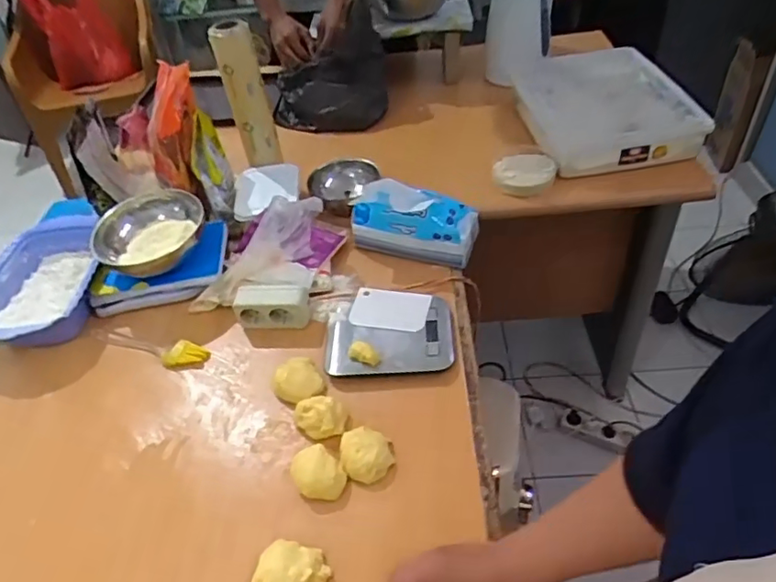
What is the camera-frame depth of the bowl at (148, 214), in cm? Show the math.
Opposite edges: (91, 232), (200, 232)
True size across the line of sight ≈ 17.2 cm
Size in the image = 200 - 91 = 109 px
Focal length ≈ 570 px
Depth = focal length · true size / size in the image = 570 · 17.2 / 109 = 89.9 cm
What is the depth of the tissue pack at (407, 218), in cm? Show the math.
Opposite edges: (352, 208), (477, 236)
True size across the line of sight ≈ 20.3 cm
Size in the image = √((477 - 352)² + (236 - 208)²) = 128 px
Depth = focal length · true size / size in the image = 570 · 20.3 / 128 = 90.4 cm
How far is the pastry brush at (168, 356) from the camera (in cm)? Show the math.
Opposite edges: (98, 338), (210, 352)
True size across the line of sight ≈ 16.7 cm
Size in the image = √((210 - 98)² + (352 - 338)²) = 113 px
Depth = focal length · true size / size in the image = 570 · 16.7 / 113 = 84.2 cm
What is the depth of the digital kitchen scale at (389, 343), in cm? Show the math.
Opposite edges: (326, 342), (453, 332)
True size across the line of sight ≈ 17.8 cm
Size in the image = √((453 - 326)² + (342 - 332)²) = 127 px
Depth = focal length · true size / size in the image = 570 · 17.8 / 127 = 79.9 cm
